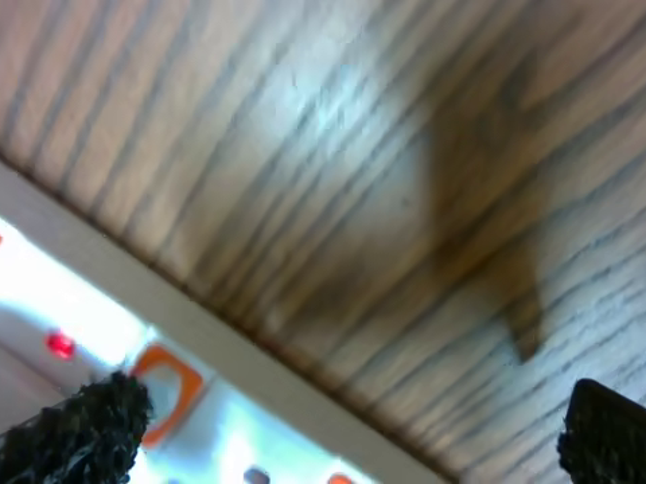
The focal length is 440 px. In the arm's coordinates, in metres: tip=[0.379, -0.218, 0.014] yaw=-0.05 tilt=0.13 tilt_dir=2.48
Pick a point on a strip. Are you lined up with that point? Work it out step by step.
Strip: at (81, 316)
Going straight down, the gripper lands at: (367, 340)
Error right in the image ≈ -0.064 m
Error up in the image ≈ 0.015 m
Image right, in the arm's axes = (cos(yaw), sin(yaw)) = (cos(-0.05), sin(-0.05)) = (0.999, -0.050)
Image up, in the arm's axes = (-sin(yaw), cos(yaw)) = (0.050, 0.999)
Move = error right × image right + error up × image up = -0.064 × (0.999, -0.050) + 0.015 × (0.050, 0.999) = (-0.063, 0.018) m
New position = tip + move = (0.379, -0.218) + (-0.063, 0.018) = (0.316, -0.200) m
Length of the move = √((-0.063)² + 0.018²) = 0.066 m
Lined up (within 0.02 m)? 0.066 ≥ 0.02, so no
